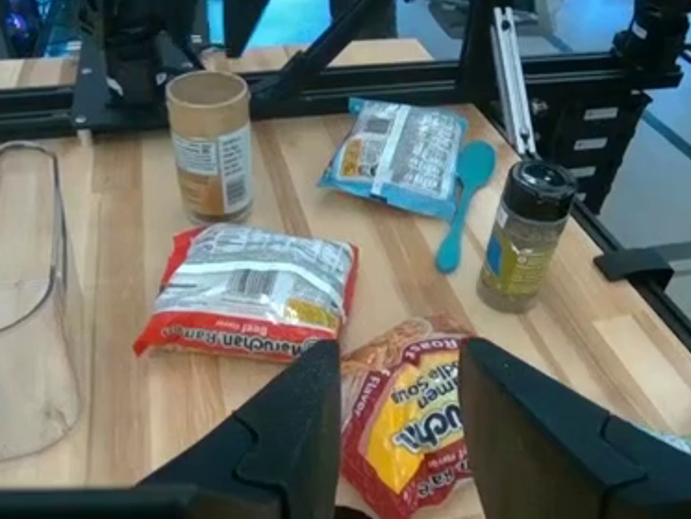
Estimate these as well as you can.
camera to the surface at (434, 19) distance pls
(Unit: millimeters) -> I'd estimate 2418 millimeters.
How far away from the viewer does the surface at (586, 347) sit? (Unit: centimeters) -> The depth is 41.6 centimeters.
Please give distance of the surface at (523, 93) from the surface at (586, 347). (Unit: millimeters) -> Somewhere around 302 millimeters.
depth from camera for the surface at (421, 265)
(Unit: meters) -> The depth is 0.471 meters.
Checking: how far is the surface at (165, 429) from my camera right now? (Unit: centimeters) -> Estimated at 35.3 centimeters.
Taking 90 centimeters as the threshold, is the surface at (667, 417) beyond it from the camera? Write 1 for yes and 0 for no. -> 0
